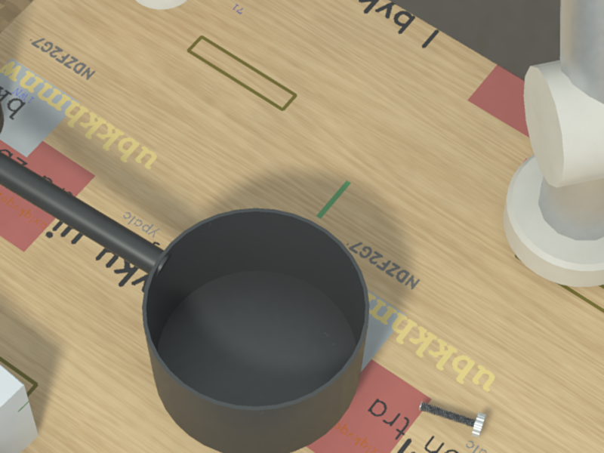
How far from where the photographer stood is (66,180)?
1.538m

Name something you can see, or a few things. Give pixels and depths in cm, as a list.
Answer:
- bolt [456,417]: 142.1 cm

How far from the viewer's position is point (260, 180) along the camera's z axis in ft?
5.052

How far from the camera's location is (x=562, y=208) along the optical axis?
144.6cm

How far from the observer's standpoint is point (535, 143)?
55.22 inches

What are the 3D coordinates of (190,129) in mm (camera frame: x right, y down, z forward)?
(-95, -83, 1564)

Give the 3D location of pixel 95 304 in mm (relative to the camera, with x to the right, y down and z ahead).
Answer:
(-166, 63, 1480)

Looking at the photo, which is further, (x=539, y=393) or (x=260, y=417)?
(x=539, y=393)

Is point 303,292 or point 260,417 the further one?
point 303,292

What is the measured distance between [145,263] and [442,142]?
307mm

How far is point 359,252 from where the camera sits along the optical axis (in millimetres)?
1507

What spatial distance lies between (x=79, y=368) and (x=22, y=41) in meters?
0.323

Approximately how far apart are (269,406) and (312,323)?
149 millimetres

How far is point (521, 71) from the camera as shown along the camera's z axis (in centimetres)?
210.3

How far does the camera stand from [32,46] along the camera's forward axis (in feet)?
5.267

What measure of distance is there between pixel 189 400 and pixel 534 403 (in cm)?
27.9

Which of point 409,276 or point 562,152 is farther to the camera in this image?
point 409,276

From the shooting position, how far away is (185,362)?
57.12 inches
